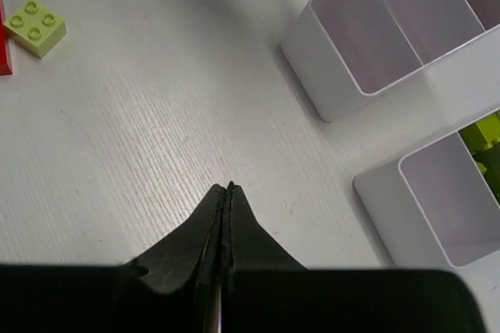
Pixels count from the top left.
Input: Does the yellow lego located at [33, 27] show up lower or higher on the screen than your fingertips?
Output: Higher
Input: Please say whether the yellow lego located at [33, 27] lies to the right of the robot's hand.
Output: No
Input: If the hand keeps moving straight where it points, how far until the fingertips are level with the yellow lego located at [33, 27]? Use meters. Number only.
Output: 0.189
